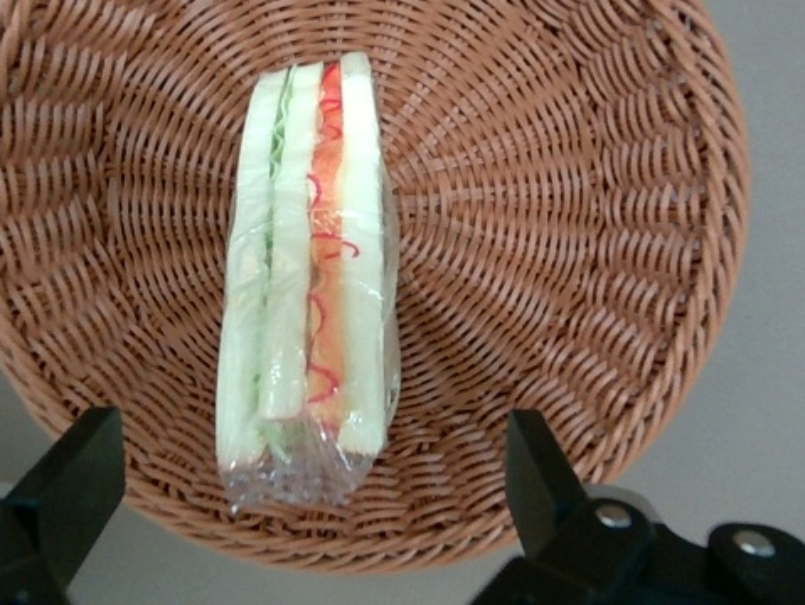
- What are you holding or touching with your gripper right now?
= I'm not holding anything; my gripper's fingers are open with nothing between them.
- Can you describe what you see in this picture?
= A sandwich in clear plastic wrap lies in a round, brown woven basket on a grey surface, with two black gripper fingers showing at the bottom of the view.
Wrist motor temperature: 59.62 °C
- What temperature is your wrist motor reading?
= My wrist motor is reading 59.62 °C.
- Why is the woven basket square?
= The woven basket is actually round, not square.
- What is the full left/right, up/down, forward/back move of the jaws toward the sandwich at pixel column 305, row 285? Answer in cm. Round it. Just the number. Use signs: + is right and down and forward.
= -1, -2, 4
